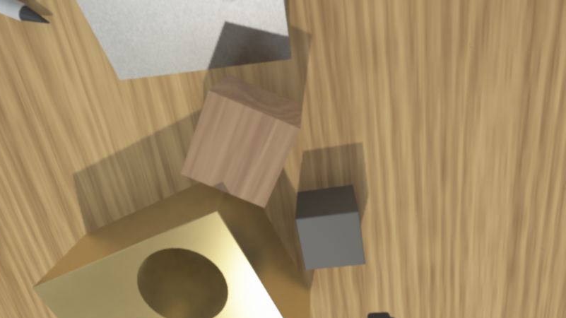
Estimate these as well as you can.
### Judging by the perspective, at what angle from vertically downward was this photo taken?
22°

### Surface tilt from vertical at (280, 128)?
90°

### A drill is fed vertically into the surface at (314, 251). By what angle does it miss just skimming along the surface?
90°

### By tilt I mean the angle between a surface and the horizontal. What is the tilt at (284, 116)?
90°

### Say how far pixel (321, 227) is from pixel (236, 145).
6.6 centimetres

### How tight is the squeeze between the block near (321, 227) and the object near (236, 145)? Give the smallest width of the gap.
1.9 centimetres

